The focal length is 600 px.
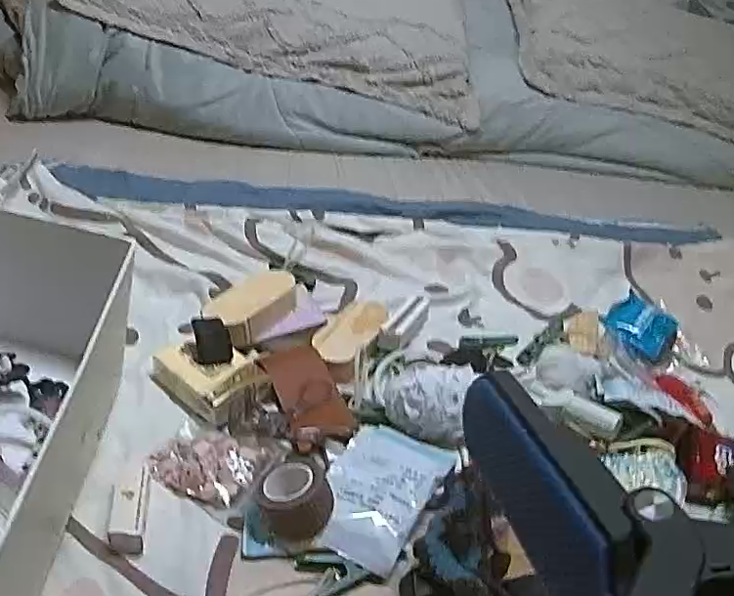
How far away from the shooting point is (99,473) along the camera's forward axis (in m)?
0.34

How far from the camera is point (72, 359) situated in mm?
401

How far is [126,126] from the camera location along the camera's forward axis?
31.33 inches

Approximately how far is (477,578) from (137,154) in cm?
66.3

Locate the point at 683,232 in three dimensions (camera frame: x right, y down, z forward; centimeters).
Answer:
(44.8, -7.1, 75.3)

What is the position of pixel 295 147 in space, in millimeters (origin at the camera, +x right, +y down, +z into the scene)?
(-100, -216, 839)

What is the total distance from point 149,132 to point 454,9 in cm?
57.5

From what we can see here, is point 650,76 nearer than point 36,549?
No

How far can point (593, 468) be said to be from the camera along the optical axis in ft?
0.29

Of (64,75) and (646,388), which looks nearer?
(646,388)

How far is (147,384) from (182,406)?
1.39 inches

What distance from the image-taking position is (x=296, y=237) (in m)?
0.58

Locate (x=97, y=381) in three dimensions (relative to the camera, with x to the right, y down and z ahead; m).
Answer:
(-0.148, 0.050, 0.311)

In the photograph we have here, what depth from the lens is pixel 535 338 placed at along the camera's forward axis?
20.23 inches

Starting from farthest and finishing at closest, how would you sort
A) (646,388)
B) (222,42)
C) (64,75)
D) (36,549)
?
(222,42) → (64,75) → (646,388) → (36,549)

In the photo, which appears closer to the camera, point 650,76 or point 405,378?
point 405,378

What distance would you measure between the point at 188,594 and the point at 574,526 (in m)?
0.27

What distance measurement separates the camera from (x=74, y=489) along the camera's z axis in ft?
0.98

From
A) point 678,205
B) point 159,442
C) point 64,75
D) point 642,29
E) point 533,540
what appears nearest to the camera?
point 533,540

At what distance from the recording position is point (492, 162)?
916 millimetres

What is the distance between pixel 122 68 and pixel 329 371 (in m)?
0.57

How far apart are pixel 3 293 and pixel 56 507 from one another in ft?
0.62

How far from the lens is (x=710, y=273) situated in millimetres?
670
